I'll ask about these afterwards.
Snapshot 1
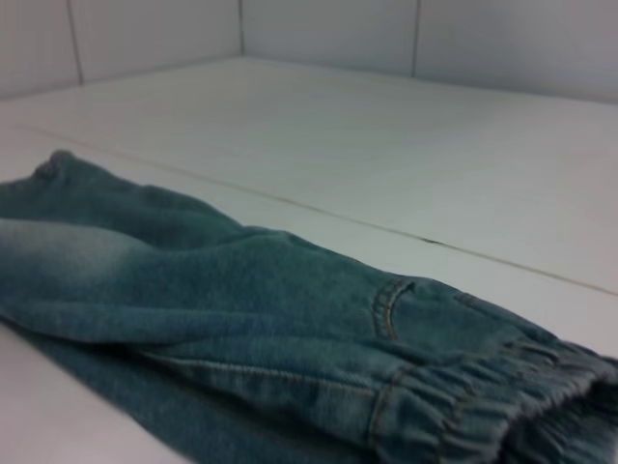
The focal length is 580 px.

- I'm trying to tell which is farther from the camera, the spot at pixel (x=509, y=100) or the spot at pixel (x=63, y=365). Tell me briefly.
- The spot at pixel (x=509, y=100) is farther.
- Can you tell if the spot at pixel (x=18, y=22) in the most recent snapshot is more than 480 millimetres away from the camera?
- yes
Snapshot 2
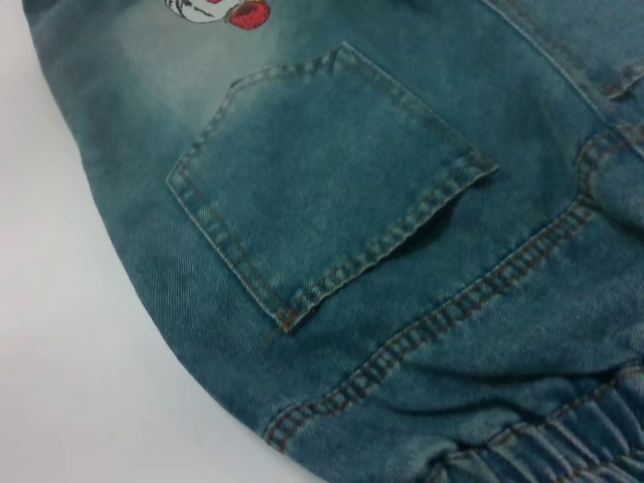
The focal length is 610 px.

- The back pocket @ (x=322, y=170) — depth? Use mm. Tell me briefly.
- About 294 millimetres.
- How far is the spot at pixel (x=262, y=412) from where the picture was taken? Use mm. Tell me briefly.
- 236 millimetres.
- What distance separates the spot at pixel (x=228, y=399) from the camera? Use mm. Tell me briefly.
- Depth: 242 millimetres.
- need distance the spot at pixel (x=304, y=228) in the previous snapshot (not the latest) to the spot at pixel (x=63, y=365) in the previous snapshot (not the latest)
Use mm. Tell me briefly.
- 221 millimetres
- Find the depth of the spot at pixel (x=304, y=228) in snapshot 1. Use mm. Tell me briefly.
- Approximately 479 millimetres.
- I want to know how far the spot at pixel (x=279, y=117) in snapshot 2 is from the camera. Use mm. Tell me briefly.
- It's roughly 320 millimetres from the lens.
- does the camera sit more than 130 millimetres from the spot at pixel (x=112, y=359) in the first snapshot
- yes
